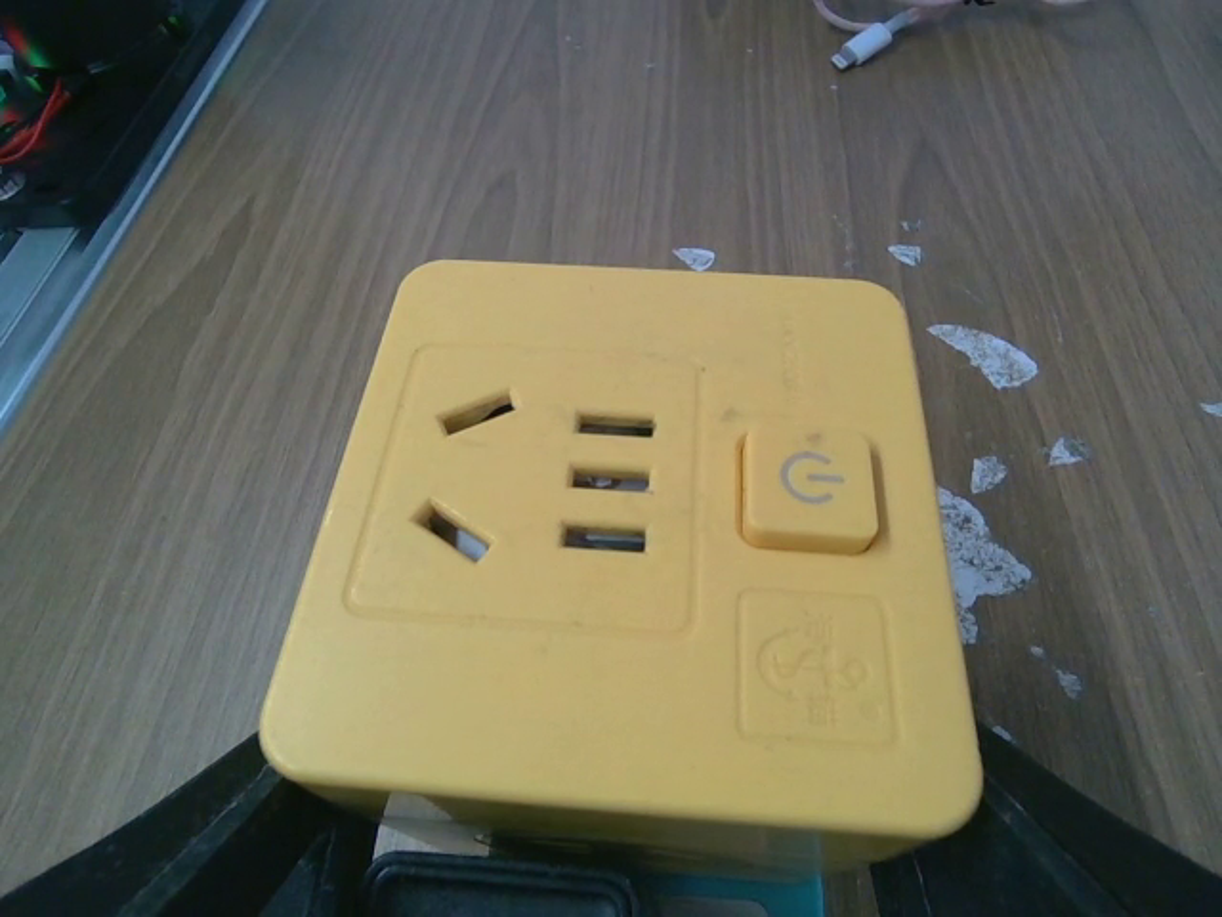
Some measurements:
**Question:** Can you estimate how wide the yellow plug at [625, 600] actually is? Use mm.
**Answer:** 58 mm

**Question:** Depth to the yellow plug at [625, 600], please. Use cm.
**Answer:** 6.6 cm

